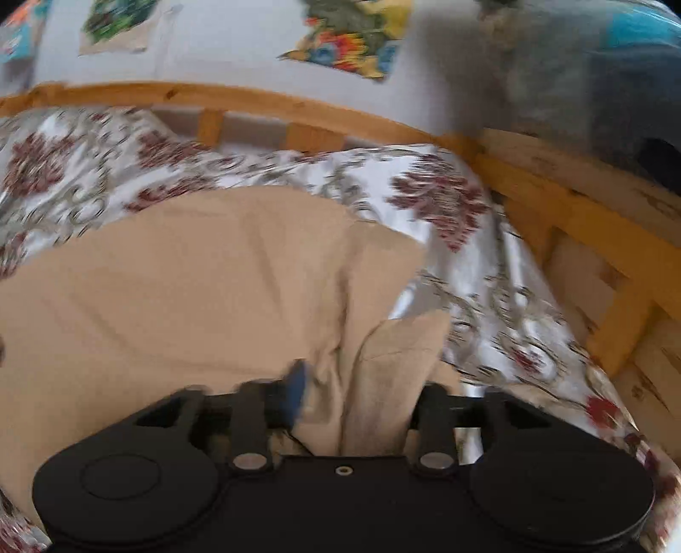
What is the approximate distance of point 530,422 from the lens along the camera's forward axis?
0.069 m

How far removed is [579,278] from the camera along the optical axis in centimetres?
30.9

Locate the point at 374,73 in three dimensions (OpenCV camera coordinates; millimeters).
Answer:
(67, -486, 572)

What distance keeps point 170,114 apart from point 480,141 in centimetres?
68.7

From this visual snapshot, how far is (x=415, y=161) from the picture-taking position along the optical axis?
47.1 cm

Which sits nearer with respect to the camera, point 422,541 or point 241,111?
point 422,541

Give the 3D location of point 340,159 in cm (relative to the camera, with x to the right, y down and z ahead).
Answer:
(-0.7, -23.2, 51.2)

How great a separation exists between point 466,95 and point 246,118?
0.501 m

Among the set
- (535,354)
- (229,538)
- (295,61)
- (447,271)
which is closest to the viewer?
(229,538)

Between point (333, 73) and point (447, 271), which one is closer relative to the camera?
point (447, 271)

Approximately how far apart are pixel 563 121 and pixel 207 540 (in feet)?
1.542

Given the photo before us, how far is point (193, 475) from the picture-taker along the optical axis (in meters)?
0.048

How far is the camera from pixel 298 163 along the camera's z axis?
1.704 ft

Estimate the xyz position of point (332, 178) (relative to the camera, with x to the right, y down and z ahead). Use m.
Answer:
(-0.019, -0.181, 0.471)

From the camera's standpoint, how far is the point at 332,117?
0.562m

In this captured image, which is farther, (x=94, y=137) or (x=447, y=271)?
(x=94, y=137)

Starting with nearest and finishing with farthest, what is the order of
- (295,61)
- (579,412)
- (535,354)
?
(579,412) → (535,354) → (295,61)

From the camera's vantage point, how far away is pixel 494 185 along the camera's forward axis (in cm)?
49.0

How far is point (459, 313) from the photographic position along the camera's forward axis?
0.302m

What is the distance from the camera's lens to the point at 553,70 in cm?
26.1

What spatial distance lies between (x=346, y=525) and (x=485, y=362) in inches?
7.89

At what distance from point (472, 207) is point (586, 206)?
0.594ft

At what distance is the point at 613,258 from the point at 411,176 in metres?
0.305
